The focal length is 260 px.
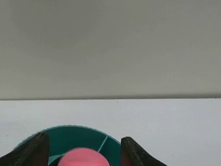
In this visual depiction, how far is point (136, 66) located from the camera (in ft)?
1.24

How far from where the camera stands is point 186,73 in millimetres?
409

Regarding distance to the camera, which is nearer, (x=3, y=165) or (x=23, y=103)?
(x=3, y=165)

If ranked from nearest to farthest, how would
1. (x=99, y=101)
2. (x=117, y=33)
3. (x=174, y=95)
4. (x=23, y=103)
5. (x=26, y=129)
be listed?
(x=117, y=33)
(x=26, y=129)
(x=23, y=103)
(x=99, y=101)
(x=174, y=95)

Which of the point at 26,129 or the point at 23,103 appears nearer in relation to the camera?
the point at 26,129

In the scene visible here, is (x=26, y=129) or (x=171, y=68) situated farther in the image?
(x=171, y=68)

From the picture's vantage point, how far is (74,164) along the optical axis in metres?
0.18

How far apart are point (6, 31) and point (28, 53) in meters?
0.04

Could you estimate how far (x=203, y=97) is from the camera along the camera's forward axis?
477mm

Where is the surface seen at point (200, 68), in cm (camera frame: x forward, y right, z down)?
(40.4, 13.7, -2.2)

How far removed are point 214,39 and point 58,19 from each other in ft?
0.69

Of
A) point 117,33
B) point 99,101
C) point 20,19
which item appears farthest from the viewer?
point 99,101

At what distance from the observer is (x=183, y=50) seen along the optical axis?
36.7 cm

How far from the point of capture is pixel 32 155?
109 millimetres

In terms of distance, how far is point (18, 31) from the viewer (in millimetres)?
295

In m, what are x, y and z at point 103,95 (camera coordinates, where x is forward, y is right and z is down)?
(0.419, -0.012, 0.021)

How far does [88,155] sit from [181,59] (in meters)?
0.24

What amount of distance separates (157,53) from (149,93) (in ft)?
0.30

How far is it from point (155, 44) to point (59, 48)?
12.6 cm

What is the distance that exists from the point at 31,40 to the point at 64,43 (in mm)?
40

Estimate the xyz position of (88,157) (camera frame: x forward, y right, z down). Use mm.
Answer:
(187, -16, 56)

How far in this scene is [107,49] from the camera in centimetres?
34.1

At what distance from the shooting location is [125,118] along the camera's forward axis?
0.41 m
